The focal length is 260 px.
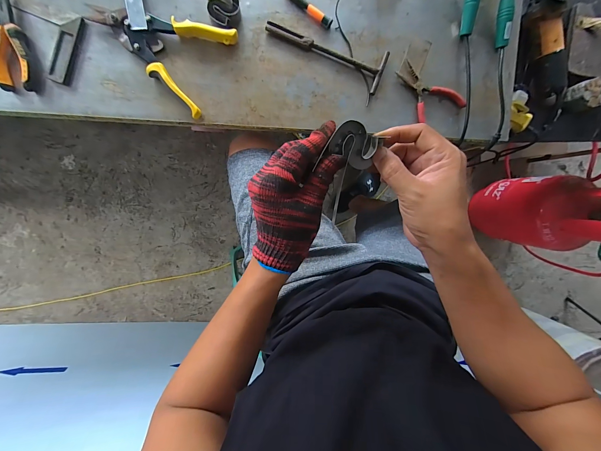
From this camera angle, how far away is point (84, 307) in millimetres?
1195

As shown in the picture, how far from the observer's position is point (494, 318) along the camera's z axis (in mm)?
277

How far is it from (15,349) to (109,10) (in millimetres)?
1237

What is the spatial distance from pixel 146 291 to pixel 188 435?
1.145 m

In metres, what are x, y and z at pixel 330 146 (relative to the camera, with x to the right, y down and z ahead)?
(0.032, -0.085, 0.281)

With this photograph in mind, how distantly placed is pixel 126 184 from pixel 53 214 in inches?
13.34

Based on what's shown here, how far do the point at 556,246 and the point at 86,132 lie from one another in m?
1.968

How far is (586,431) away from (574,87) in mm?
863

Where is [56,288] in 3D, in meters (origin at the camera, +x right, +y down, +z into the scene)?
(-1.083, 0.280, 1.167)

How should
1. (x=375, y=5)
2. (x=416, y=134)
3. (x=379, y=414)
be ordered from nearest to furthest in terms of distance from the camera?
1. (x=379, y=414)
2. (x=416, y=134)
3. (x=375, y=5)

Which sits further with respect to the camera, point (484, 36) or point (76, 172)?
point (76, 172)

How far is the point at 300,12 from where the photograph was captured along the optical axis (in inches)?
18.53

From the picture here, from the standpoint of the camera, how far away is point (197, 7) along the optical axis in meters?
0.453

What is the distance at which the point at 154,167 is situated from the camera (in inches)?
46.20

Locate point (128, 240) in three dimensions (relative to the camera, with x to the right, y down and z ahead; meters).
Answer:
(-0.779, 0.069, 1.193)

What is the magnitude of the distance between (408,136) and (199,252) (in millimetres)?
1145

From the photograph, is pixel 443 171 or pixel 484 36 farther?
pixel 484 36

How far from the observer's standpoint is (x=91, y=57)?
44.2 centimetres

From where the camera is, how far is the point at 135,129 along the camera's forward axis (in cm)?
112.6

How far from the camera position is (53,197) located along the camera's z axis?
1138mm

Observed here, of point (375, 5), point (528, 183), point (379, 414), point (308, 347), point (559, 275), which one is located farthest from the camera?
point (559, 275)

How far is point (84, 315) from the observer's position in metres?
1.191

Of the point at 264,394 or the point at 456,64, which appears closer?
the point at 264,394
